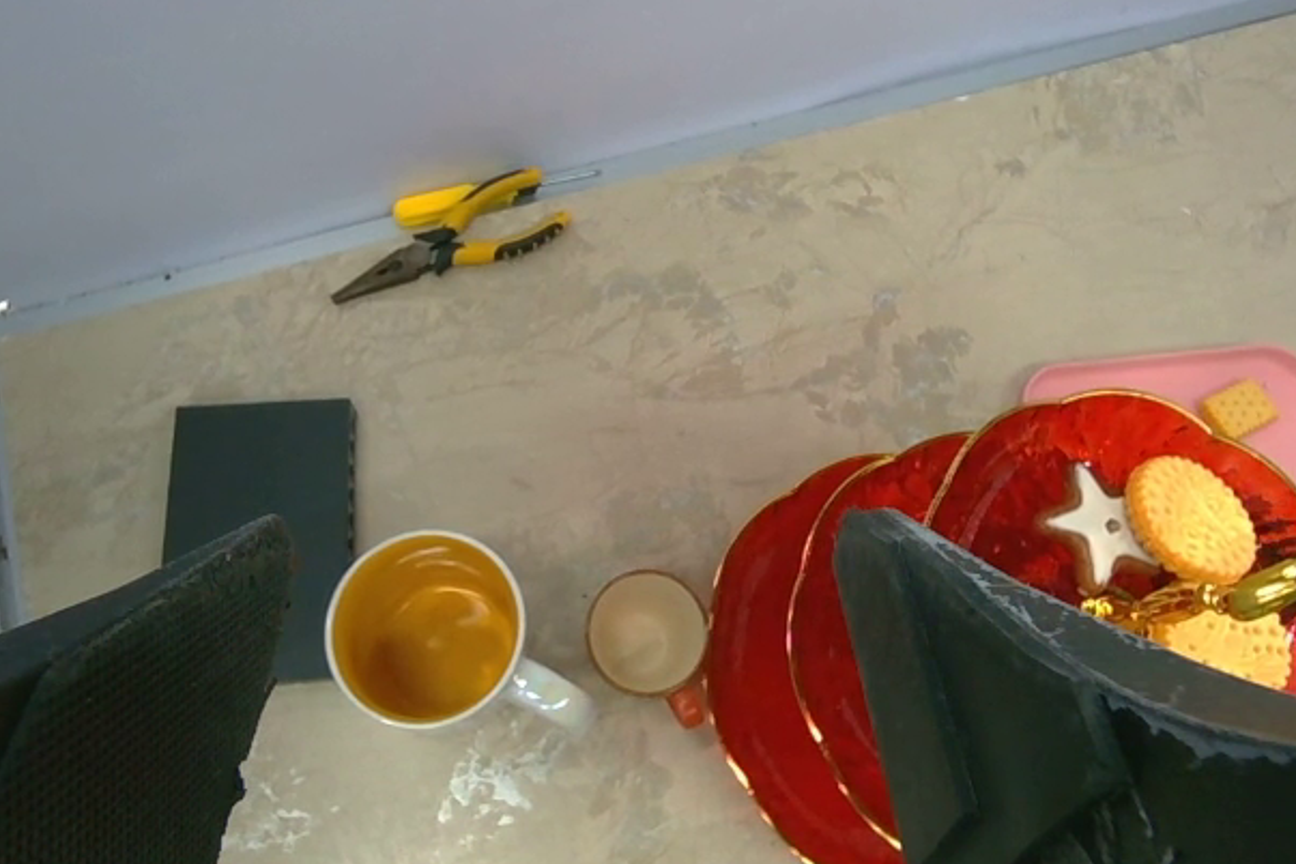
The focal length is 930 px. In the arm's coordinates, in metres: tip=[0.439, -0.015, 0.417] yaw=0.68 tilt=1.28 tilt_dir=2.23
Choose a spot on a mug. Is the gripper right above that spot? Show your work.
Mug: at (428, 605)
Going straight down, the gripper lands at: (554, 716)
Error right in the image ≈ -0.067 m
Error up in the image ≈ 0.059 m
Image right, in the arm's axes = (cos(yaw), sin(yaw)) = (cos(0.68), sin(0.68)) = (0.778, 0.629)
Image up, in the arm's axes = (-sin(yaw), cos(yaw)) = (-0.629, 0.778)
Move = error right × image right + error up × image up = -0.067 × (0.778, 0.629) + 0.059 × (-0.629, 0.778) = (-0.089, 0.004) m
New position = tip + move = (0.439, -0.015) + (-0.089, 0.004) = (0.350, -0.011) m
Distance to move = √((-0.089)² + 0.004²) = 0.089 m
Lined up (within 0.02 m)? 0.089 ≥ 0.02, so no
